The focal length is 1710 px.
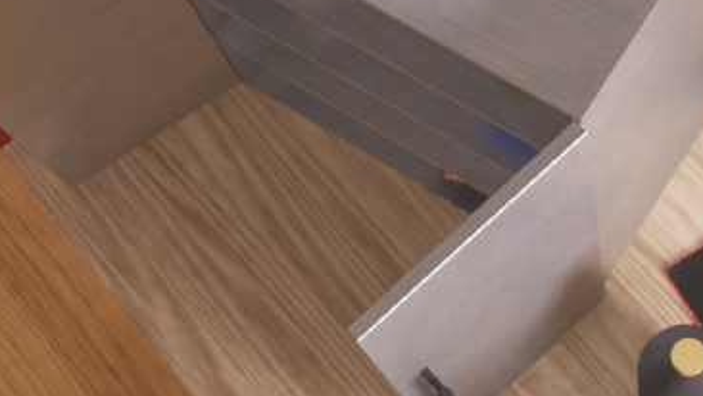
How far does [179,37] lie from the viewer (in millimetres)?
1773

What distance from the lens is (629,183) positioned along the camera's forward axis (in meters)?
1.614

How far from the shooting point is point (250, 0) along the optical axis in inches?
65.13

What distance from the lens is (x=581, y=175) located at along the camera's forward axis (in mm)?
1351

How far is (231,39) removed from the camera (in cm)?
180.1

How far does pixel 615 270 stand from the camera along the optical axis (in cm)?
181.9
